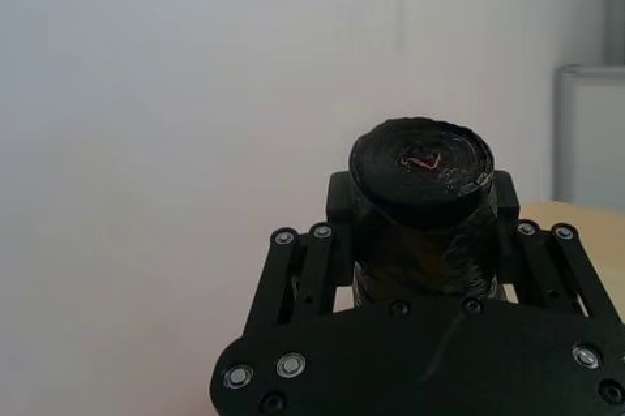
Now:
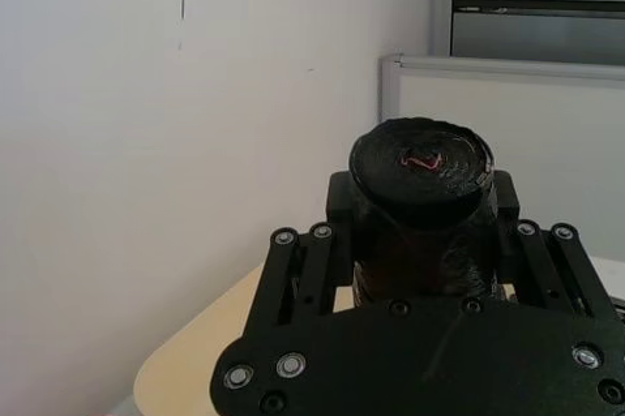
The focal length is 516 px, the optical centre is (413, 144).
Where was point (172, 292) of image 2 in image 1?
hidden
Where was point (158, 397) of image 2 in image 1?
hidden
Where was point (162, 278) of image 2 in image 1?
hidden
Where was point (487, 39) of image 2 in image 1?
out of view
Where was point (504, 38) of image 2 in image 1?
out of view
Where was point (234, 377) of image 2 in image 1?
on the gripper
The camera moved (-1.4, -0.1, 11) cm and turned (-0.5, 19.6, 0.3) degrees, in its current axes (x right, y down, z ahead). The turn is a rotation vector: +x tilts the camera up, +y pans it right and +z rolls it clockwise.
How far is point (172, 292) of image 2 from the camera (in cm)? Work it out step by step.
Same point in image 1: hidden, so can't triangulate
Depth ≈ 46.8 cm
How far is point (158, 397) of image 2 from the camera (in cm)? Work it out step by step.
Same point in image 1: hidden, so can't triangulate
Depth ≈ 37.3 cm
